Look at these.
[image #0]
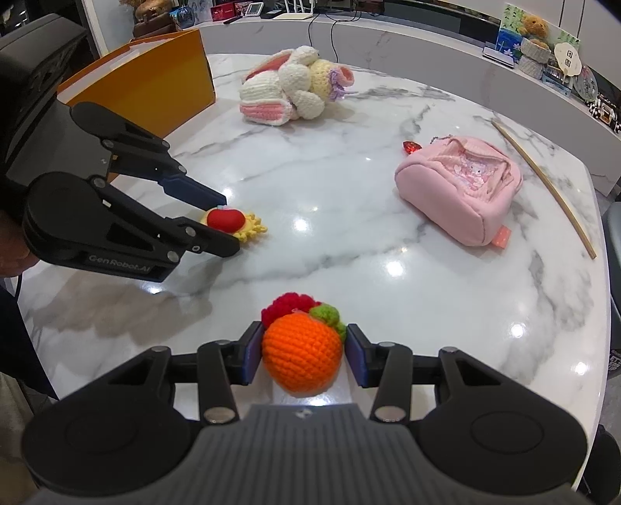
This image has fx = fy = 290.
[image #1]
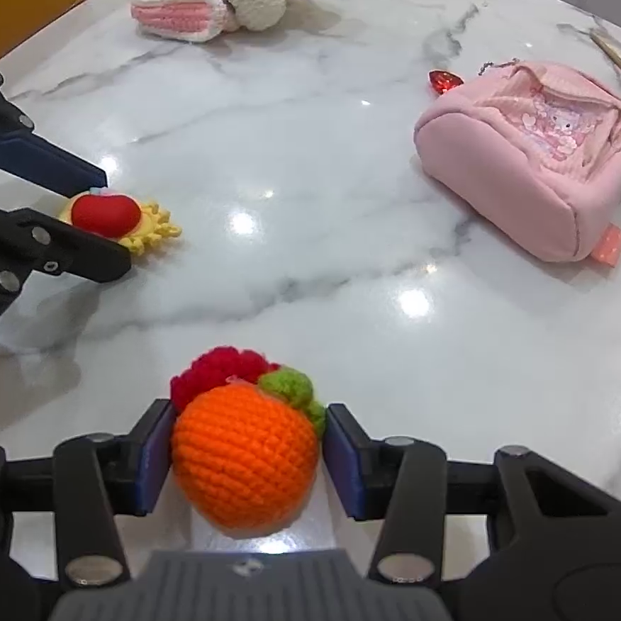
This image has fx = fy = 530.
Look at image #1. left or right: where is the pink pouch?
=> right
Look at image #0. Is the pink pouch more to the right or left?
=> right
